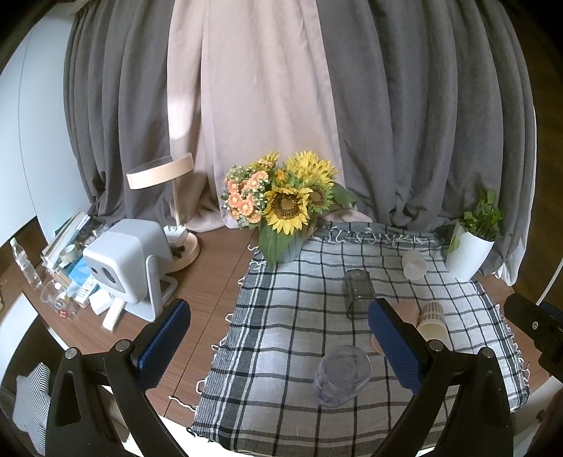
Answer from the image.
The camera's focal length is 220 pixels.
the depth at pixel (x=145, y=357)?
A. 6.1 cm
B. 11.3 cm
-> A
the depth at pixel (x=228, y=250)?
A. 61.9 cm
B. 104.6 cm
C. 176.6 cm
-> A
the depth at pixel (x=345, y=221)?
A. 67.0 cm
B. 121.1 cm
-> A
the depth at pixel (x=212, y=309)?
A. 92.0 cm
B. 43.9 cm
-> B
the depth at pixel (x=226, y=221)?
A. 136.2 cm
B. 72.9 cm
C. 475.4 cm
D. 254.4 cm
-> B
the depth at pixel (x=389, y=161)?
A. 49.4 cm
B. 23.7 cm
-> A
